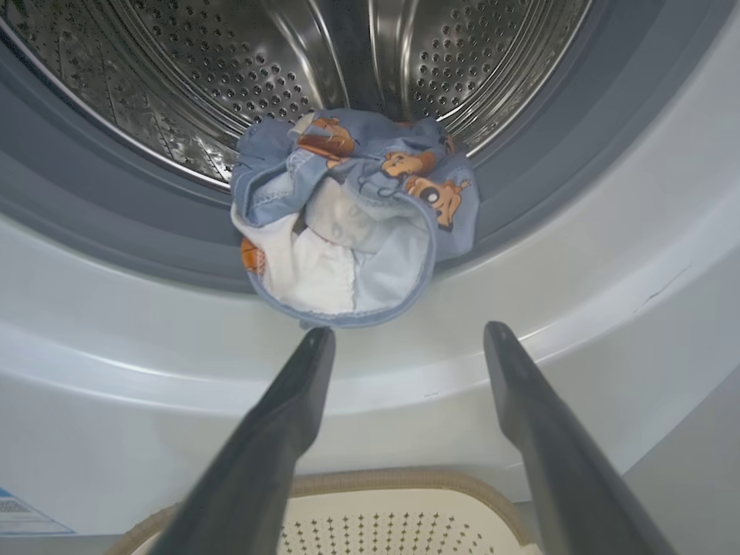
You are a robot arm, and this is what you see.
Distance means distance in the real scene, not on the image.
**How far is pixel column 386, row 504 away from pixel column 549, row 358?**
about 17.6cm

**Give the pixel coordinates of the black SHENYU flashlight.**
no black SHENYU flashlight visible

**Tell me the distance from the viewpoint to pixel column 365, row 158.**
about 16.7cm

**Taking depth into account, what's the distance between the grey gasket at column 80, row 209 and pixel column 444, row 373?**
about 18.8cm

